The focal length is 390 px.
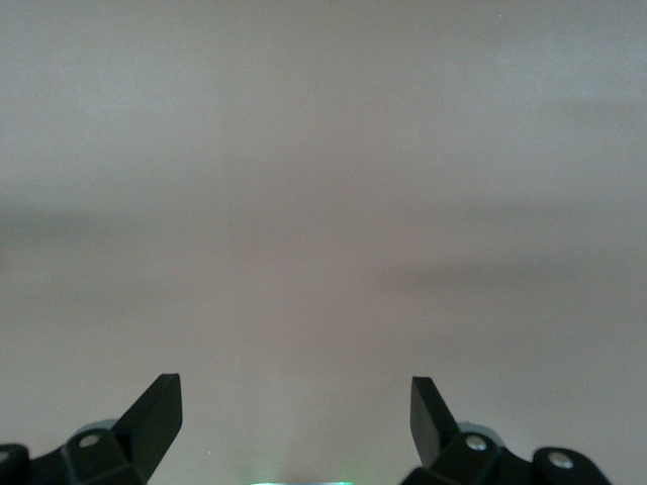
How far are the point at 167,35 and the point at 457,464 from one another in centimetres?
54.9

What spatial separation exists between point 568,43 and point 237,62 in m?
0.42

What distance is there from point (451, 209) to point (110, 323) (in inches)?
21.05

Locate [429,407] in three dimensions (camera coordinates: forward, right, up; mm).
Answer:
(123, 33, -52)

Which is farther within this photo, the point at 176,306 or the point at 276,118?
the point at 176,306

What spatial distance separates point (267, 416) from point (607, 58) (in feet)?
2.33

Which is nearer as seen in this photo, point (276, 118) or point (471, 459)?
point (471, 459)

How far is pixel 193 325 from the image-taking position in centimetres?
59.6

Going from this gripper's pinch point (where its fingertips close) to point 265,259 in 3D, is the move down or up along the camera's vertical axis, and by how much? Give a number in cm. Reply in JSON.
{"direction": "up", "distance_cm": 3.8}

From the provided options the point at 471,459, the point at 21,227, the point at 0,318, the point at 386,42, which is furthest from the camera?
the point at 0,318

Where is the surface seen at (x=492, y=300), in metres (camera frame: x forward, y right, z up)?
(0.589, 0.252, -0.086)

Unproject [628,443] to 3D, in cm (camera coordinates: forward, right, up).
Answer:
(65.6, 51.1, -33.7)

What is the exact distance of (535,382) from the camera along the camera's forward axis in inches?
24.67

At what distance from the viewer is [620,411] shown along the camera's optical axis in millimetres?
641

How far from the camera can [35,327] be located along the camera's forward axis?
1.946ft

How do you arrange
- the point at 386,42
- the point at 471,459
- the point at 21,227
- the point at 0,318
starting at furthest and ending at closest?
the point at 0,318
the point at 21,227
the point at 386,42
the point at 471,459

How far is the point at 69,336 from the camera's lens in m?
0.60

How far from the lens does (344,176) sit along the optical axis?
0.54 metres

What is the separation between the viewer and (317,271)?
0.57 metres

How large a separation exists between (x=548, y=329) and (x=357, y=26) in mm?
521

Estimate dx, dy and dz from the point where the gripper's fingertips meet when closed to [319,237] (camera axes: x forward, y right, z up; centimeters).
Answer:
(39.6, 0.2, 6.8)

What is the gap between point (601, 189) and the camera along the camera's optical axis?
21.40 inches

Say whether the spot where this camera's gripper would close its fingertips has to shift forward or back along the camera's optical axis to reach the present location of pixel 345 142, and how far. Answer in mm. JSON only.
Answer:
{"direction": "forward", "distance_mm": 359}

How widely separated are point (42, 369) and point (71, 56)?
47.0 cm

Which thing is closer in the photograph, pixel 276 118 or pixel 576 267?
pixel 276 118

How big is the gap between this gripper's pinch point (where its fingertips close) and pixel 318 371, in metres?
0.48

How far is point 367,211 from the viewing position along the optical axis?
55.0 cm
